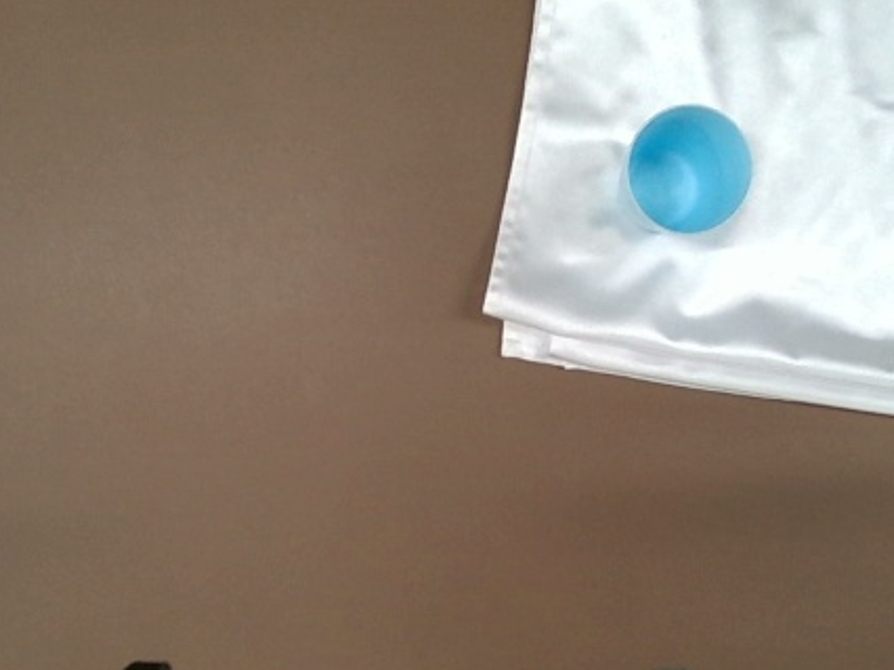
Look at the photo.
(1) If a spotlight crossed the photo starting at the left edge, would it light the blue cup after or before lighting the centre? Format: JSON
Solution: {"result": "after"}
(2) Suppose the blue cup gets nudged to the left in the picture; would it end up more centred? Format: JSON
Solution: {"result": "yes"}
